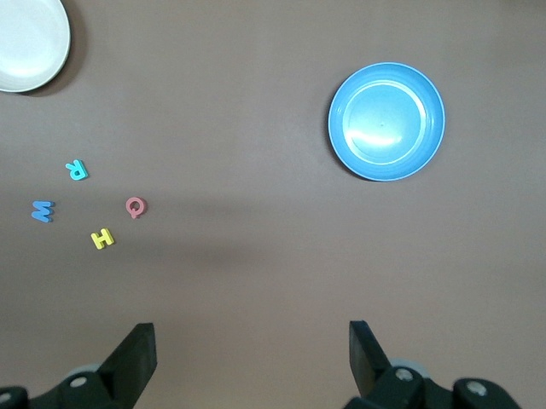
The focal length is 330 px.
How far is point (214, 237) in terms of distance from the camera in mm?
601

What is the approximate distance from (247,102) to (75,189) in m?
0.348

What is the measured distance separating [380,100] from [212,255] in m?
0.404

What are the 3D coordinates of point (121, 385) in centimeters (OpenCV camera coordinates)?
(-5.4, 6.4, 11.6)

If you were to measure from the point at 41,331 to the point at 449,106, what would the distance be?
85.8 cm

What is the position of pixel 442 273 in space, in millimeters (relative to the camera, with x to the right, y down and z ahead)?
(309, 126, 605)

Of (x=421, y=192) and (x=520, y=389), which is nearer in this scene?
(x=421, y=192)

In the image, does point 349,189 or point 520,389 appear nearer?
point 349,189

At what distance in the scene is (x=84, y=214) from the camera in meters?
0.598

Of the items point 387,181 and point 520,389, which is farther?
point 520,389

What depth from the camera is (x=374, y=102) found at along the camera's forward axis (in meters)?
0.569

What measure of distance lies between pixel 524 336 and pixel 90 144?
2.876ft

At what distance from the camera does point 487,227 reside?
1.953ft

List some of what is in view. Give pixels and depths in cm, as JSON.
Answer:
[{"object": "blue plate", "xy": [386, 122], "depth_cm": 57.3}]

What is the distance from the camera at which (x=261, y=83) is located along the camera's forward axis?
0.571 metres

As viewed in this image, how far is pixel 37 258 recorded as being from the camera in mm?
607

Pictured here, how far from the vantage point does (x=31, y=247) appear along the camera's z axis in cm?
60.5

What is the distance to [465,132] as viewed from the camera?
0.578m
